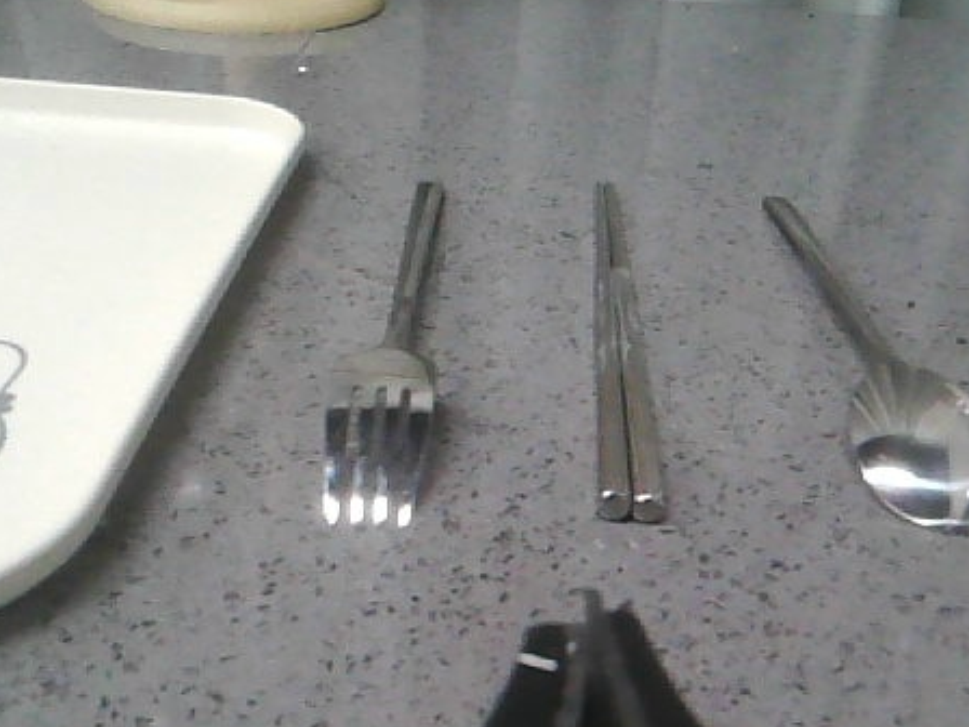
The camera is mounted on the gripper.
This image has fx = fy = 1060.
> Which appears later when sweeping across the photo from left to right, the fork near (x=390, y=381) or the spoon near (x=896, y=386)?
The spoon.
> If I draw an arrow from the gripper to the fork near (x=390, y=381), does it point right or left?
Left.
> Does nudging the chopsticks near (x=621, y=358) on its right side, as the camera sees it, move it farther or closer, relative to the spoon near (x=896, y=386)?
Farther.
